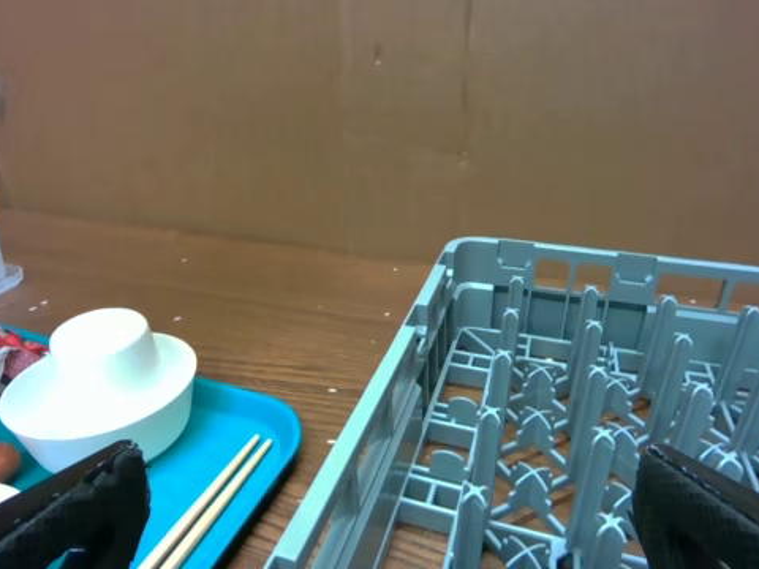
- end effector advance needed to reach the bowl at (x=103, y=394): 188 millimeters
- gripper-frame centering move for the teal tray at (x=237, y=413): left: 116 millimeters, down: 179 millimeters
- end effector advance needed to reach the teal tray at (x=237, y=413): 238 millimeters
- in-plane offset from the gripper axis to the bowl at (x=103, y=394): left: 180 millimeters, down: 125 millimeters
